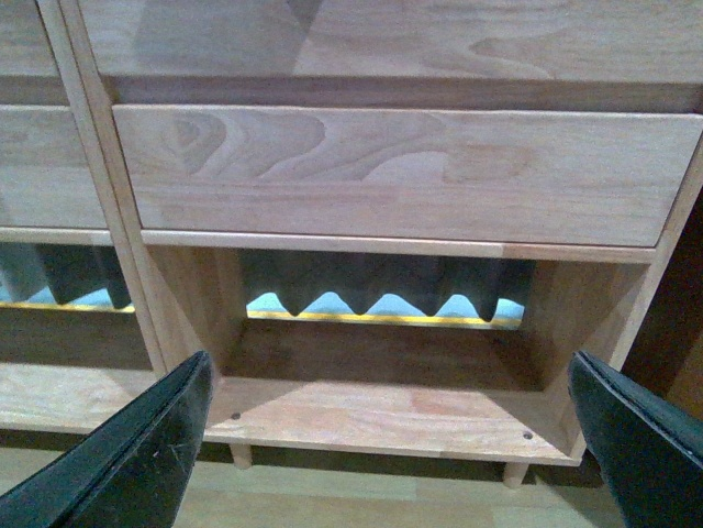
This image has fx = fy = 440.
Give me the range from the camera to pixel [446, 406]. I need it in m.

Roughly 0.719m.

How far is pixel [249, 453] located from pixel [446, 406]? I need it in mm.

Around 353mm, point to point.

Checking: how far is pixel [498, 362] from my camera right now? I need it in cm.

The camera is 80.7cm from pixel [498, 362].

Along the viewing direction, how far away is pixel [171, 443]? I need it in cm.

Close to 8.2cm.

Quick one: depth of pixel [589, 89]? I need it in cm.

Depth: 37.1cm.

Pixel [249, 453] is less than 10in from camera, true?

No.

